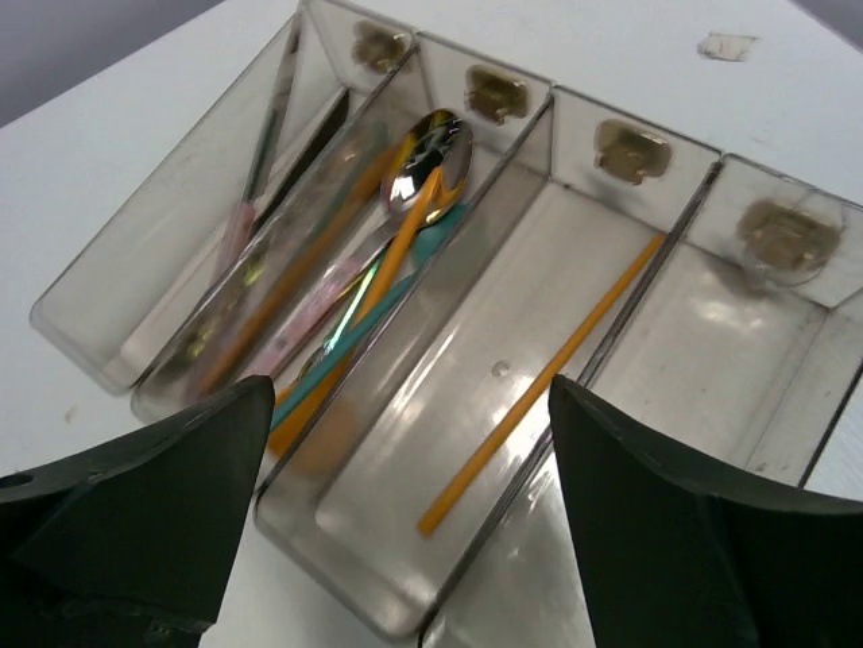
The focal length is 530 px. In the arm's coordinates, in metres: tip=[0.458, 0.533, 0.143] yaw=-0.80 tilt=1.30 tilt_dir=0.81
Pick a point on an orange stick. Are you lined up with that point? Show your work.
Orange stick: pixel (495, 439)
Going straight down, the gripper lands at: (453, 461)
Offset right in the picture ≈ 0.020 m
Offset up in the picture ≈ 0.009 m
Picture right, in the arm's axes = (cos(yaw), sin(yaw)) = (cos(-0.80), sin(-0.80)) = (0.697, -0.717)
Picture up, in the arm's axes = (-sin(yaw), cos(yaw)) = (0.717, 0.697)
Move = offset right × picture right + offset up × picture up = 0.020 × (0.697, -0.717) + 0.009 × (0.717, 0.697) = (0.020, -0.008) m
Goal = tip + move = (0.458, 0.533) + (0.020, -0.008) = (0.478, 0.525) m
Distance to move = √(0.020² + (-0.008)²) = 0.022 m
Lined up (within 0.02 m)? 0.022 ≥ 0.02, so no
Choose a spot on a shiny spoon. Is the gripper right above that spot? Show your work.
Shiny spoon: pixel (438, 141)
Going straight down, the gripper lands at: (453, 461)
Offset right in the picture ≈ -0.003 m
Offset up in the picture ≈ 0.163 m
Picture right, in the arm's axes = (cos(yaw), sin(yaw)) = (cos(-0.80), sin(-0.80)) = (0.697, -0.717)
Picture up, in the arm's axes = (-sin(yaw), cos(yaw)) = (0.717, 0.697)
Move = offset right × picture right + offset up × picture up = -0.003 × (0.697, -0.717) + 0.163 × (0.717, 0.697) = (0.115, 0.116) m
Goal = tip + move = (0.458, 0.533) + (0.115, 0.116) = (0.573, 0.649) m
Distance to move = √(0.115² + 0.116²) = 0.163 m
Lined up (within 0.02 m)? 0.163 ≥ 0.02, so no
